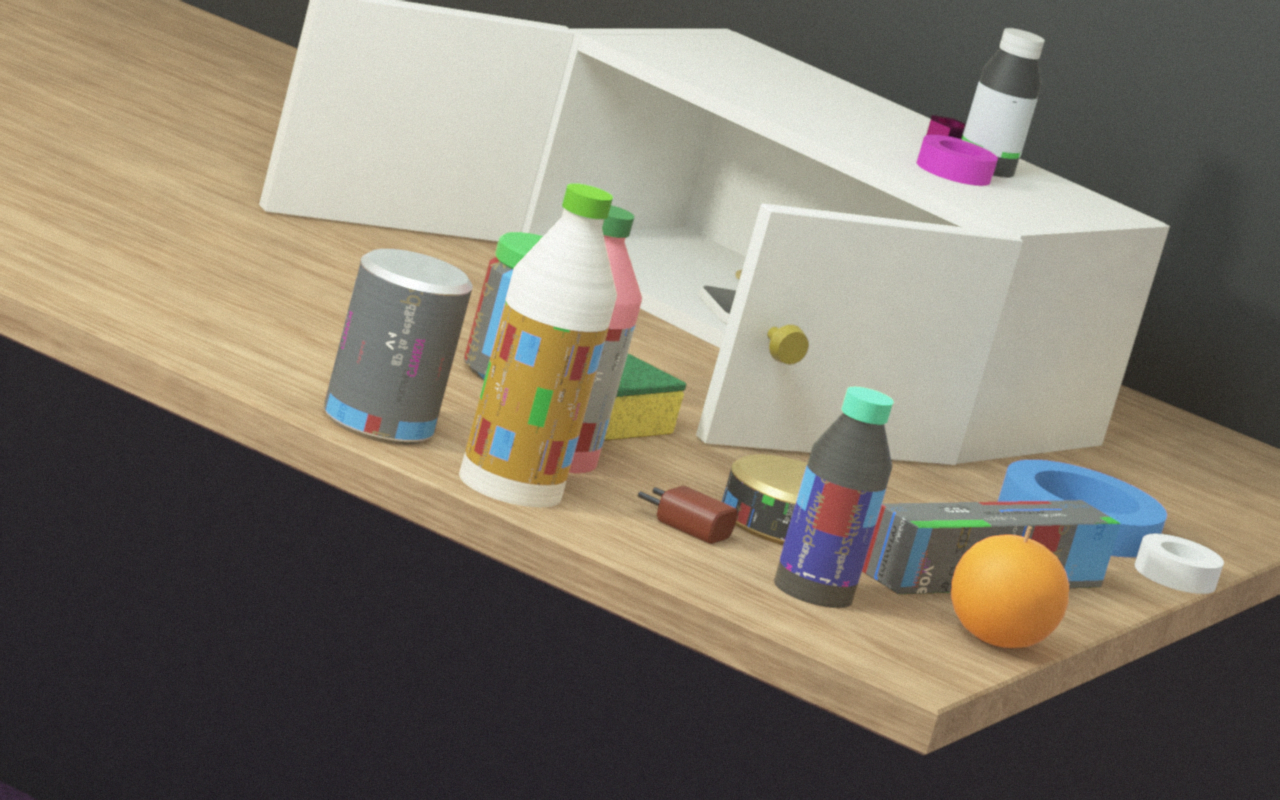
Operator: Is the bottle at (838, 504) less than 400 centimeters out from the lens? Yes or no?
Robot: yes
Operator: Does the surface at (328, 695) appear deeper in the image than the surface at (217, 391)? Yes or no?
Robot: yes
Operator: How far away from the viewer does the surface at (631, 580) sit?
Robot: 286 centimeters
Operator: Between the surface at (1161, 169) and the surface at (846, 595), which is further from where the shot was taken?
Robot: the surface at (1161, 169)
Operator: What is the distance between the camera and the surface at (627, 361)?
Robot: 315 centimeters
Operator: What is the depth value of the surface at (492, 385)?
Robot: 292 centimeters
